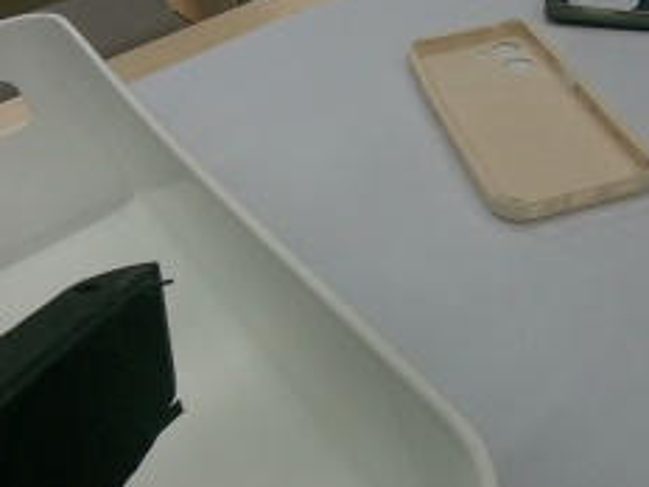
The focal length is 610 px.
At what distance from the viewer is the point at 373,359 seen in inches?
4.73

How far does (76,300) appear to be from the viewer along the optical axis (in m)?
0.080

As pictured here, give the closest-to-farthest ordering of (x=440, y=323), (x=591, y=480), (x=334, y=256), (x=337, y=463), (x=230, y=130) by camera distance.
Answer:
(x=591, y=480), (x=337, y=463), (x=440, y=323), (x=334, y=256), (x=230, y=130)

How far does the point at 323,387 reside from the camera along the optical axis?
0.588 ft

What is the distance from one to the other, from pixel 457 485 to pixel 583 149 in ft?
0.735

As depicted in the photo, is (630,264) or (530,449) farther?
(630,264)

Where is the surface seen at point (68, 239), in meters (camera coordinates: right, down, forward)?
(-0.118, -0.002, 0.305)

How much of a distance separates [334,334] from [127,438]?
6.1cm

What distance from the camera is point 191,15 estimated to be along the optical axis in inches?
81.99

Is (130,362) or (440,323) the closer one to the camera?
(130,362)

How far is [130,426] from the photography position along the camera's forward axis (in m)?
0.081

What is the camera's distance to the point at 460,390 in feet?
0.689

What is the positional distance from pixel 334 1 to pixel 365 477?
0.377m

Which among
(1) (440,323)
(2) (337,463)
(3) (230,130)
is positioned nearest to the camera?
(2) (337,463)

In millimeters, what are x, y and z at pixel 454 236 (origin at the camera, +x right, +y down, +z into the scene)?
(58, -3, 264)

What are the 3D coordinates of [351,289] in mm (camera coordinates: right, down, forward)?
(12, 19, 254)

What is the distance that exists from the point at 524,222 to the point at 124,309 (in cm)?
21.6

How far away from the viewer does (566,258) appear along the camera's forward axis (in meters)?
0.243

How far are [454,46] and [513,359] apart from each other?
9.21 inches

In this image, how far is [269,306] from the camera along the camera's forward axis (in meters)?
0.181

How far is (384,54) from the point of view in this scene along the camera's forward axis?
0.393 m

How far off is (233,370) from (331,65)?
23.1cm

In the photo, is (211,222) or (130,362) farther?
(211,222)
